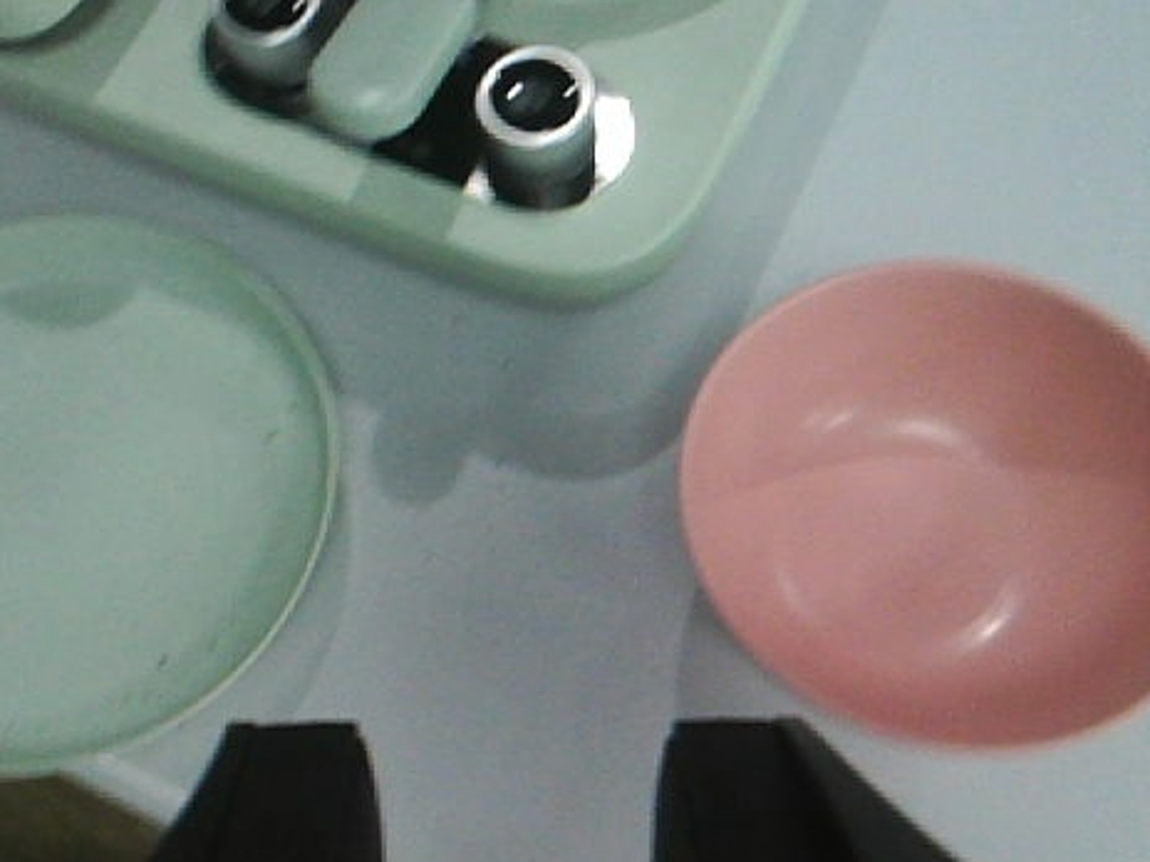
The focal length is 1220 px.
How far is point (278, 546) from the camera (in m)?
0.377
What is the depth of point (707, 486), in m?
0.334
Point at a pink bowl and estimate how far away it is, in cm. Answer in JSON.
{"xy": [955, 494], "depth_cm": 36.0}
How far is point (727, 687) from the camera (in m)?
0.363
